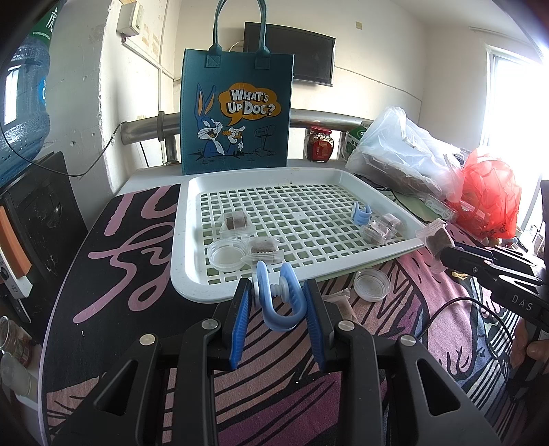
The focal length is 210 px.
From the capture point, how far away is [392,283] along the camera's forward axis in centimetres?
20.7

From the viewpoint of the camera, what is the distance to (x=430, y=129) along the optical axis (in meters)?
1.75

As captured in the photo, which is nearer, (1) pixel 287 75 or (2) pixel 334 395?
(2) pixel 334 395

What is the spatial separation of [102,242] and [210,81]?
0.38 meters

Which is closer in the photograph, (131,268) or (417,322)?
(417,322)

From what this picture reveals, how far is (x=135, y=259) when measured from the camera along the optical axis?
0.20 m

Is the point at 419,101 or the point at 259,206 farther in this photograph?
the point at 419,101

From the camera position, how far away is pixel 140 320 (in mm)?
146

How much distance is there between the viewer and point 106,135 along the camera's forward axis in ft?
1.01

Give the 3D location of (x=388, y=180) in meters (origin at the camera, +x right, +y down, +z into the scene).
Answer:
(0.266, -0.117, 0.436)

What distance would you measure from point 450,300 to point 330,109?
1.83 metres

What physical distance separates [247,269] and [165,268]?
0.09 meters

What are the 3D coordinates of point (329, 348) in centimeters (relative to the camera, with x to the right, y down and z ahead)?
(2.0, 4.3, 6.7)

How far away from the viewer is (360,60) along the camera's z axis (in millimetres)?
1341

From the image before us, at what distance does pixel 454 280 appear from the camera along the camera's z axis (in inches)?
8.08

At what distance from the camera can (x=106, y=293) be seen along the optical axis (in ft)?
0.52

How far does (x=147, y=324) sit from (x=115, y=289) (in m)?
0.06

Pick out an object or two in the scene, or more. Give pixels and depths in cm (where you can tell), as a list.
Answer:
- small clear round dish [226, 254]
- light-blue clip [276, 302]
- red-lidded jar [321, 144]: 55.1 cm
- teal cartoon tote bag [237, 113]: 42.0 cm
- white tray [192, 292]: 14.2 cm
